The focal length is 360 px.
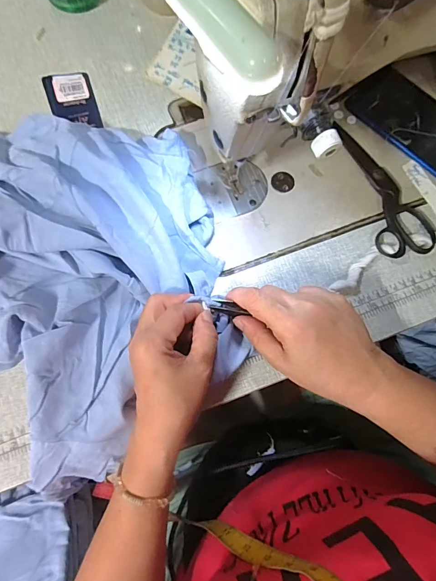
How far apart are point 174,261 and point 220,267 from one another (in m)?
0.055

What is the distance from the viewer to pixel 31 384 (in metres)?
0.298

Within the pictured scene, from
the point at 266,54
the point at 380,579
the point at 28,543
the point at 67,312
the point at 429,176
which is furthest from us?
the point at 28,543

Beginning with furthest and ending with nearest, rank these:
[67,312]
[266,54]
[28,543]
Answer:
[28,543] > [67,312] > [266,54]

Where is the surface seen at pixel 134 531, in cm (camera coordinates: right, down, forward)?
(-6.5, 18.7, 27.2)

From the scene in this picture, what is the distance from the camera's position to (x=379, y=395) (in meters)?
0.277

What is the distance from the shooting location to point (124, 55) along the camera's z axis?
425 millimetres

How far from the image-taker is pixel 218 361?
312mm

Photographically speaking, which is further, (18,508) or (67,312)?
(18,508)

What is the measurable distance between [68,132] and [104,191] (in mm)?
67

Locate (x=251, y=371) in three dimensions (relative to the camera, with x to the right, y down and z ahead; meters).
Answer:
(0.032, 0.077, 0.342)

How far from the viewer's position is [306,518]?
287 mm

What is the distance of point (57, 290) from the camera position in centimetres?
33.1

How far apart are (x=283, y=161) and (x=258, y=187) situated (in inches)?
1.72

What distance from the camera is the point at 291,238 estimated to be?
14.95 inches

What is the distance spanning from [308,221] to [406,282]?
0.380 ft

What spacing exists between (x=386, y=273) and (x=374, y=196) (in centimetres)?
8.5

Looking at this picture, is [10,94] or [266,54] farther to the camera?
[10,94]

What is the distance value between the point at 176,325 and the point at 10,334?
14.5cm

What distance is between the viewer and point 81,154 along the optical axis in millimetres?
338

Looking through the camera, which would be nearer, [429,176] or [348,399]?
[348,399]

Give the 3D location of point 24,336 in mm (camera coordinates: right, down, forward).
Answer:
(-166, 39, 305)

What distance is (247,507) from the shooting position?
33.8 cm
